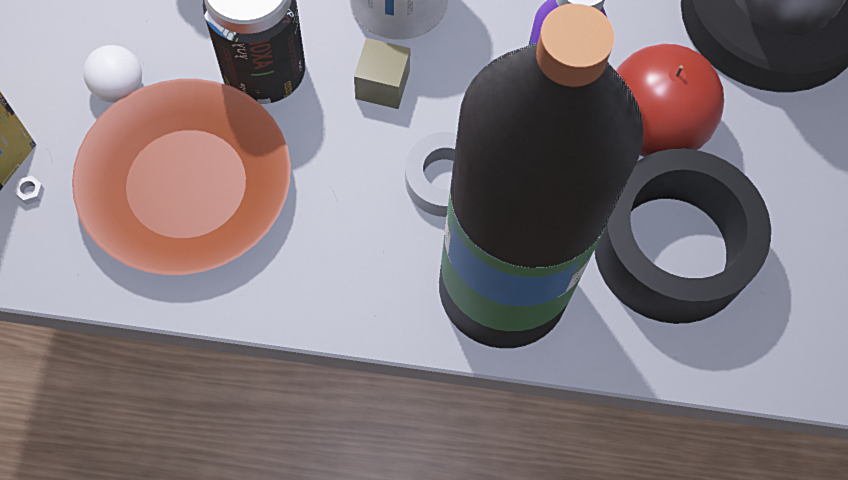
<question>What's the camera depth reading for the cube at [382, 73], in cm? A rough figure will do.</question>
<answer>approx. 75 cm</answer>
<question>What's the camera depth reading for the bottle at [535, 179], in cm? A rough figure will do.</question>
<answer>approx. 49 cm</answer>
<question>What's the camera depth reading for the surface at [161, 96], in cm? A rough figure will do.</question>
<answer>approx. 76 cm</answer>
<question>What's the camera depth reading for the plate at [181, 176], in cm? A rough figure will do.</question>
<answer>approx. 75 cm</answer>
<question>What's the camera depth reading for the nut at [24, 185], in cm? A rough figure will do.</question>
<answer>approx. 74 cm</answer>
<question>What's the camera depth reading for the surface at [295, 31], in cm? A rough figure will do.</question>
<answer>approx. 72 cm</answer>
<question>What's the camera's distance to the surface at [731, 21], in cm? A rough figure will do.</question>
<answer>approx. 77 cm</answer>
